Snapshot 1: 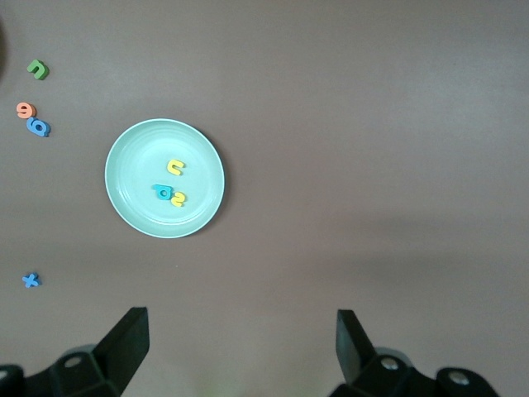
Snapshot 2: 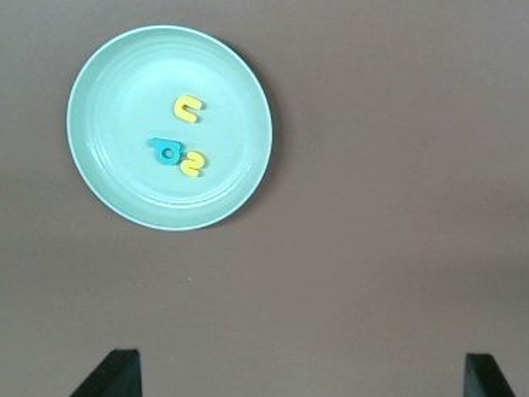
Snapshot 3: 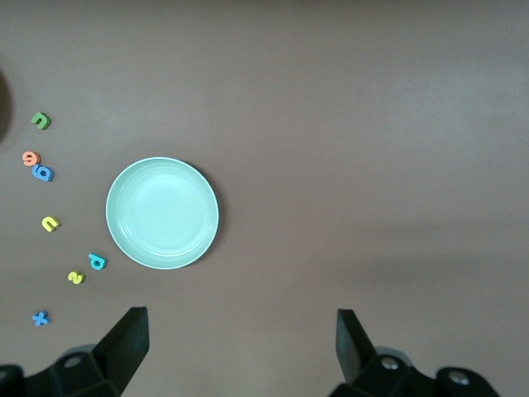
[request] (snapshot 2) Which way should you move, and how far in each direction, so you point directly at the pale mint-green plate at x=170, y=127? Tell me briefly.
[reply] Shift it 15.8 cm left and 5.3 cm up.
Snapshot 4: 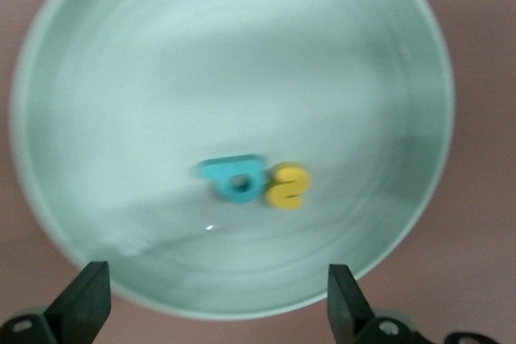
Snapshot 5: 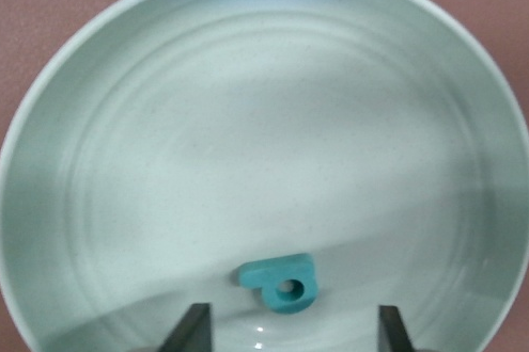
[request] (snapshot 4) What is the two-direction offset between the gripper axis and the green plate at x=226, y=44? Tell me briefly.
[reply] Move 0.1 cm right and 10.0 cm up.
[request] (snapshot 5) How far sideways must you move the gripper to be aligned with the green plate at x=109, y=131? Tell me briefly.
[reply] I'd say 6.7 cm left.
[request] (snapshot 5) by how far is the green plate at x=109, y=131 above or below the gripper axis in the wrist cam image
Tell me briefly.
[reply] Around 7.7 cm up, I think.
